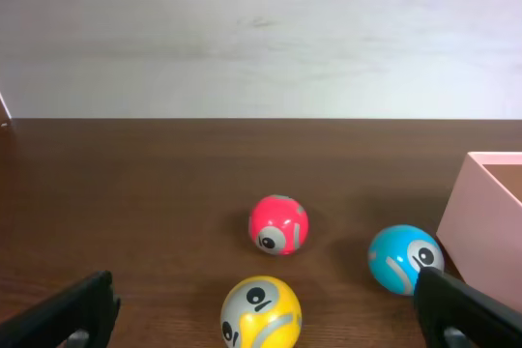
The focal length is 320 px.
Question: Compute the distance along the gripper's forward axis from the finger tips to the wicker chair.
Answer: This photo doesn't show any wicker chair.

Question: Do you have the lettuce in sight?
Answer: No

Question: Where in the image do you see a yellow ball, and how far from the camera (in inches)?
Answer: (260, 311), 8.0 in

